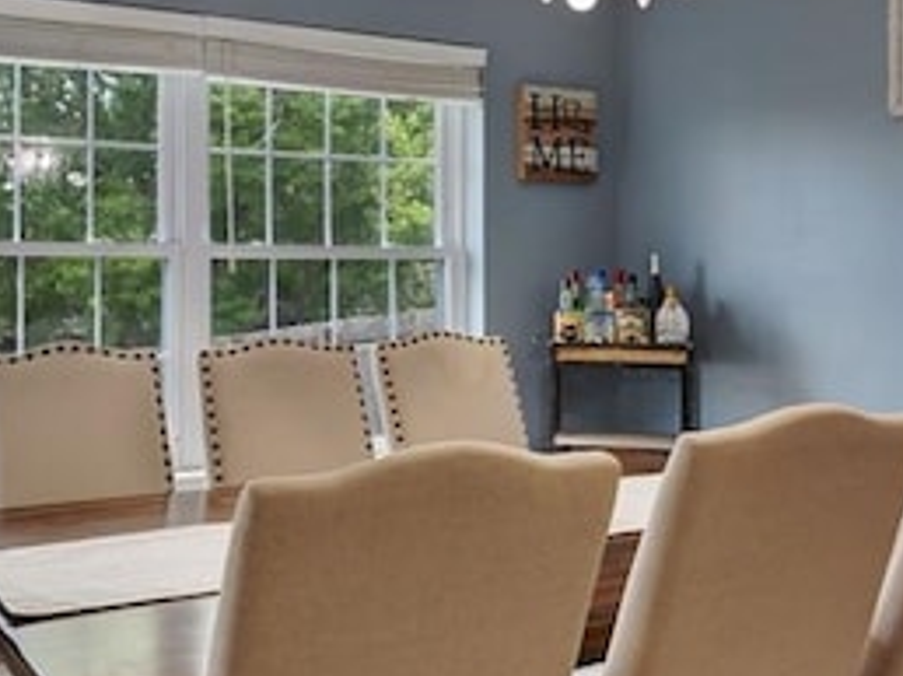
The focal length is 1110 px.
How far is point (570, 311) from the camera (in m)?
3.998
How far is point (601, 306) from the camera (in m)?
3.949
